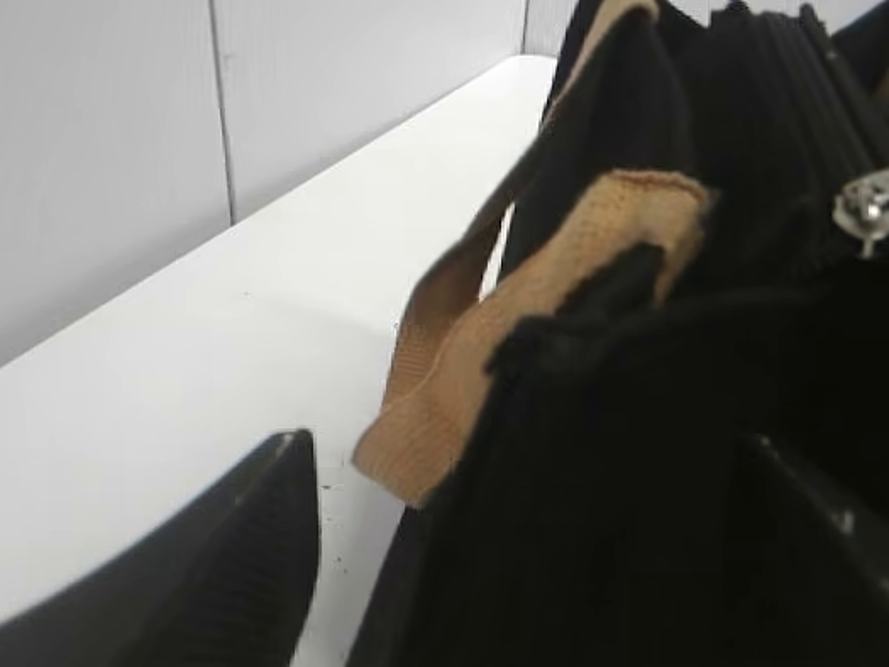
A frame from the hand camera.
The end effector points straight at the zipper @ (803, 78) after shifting 5 centimeters to the right and 5 centimeters up.
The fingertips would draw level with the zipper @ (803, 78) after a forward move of 5 centimeters.
